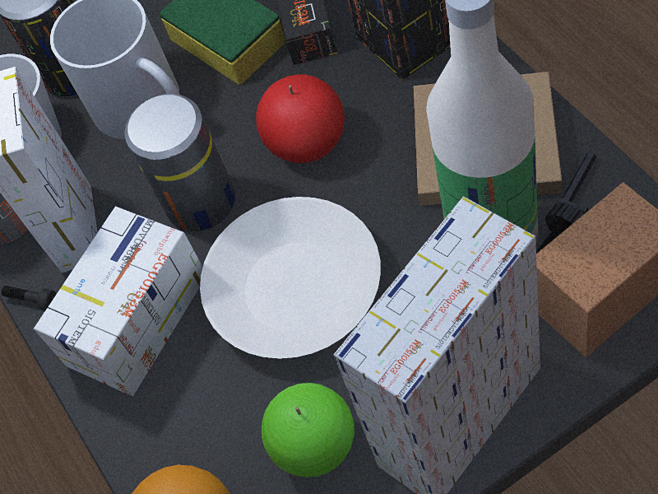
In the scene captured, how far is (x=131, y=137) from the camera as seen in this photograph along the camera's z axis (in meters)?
0.932

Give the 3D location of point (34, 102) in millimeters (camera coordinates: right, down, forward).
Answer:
(-246, -120, 947)

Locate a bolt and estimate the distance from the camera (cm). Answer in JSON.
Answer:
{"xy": [30, 295], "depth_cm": 100.1}

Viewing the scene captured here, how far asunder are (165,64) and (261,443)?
1.243 feet

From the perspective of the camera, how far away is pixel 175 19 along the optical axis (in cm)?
110.5

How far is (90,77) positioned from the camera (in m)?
1.012

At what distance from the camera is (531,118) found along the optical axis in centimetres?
79.9

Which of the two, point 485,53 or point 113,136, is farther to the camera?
point 113,136

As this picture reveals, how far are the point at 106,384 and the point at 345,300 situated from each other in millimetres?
213

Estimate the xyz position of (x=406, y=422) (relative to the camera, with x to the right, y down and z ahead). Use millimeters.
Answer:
(49, 111, 717)

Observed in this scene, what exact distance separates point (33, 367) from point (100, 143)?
3.149 ft

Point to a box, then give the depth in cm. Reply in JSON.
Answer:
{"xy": [122, 300], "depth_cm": 91.0}

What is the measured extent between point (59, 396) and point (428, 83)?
17.20 inches

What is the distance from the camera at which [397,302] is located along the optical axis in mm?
717

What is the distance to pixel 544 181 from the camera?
3.154 feet

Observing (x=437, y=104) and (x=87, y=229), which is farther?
(x=87, y=229)

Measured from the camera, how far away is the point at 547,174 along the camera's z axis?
96.4cm

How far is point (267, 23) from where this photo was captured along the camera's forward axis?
3.546 feet

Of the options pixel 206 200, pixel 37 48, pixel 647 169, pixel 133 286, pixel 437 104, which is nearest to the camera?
pixel 437 104
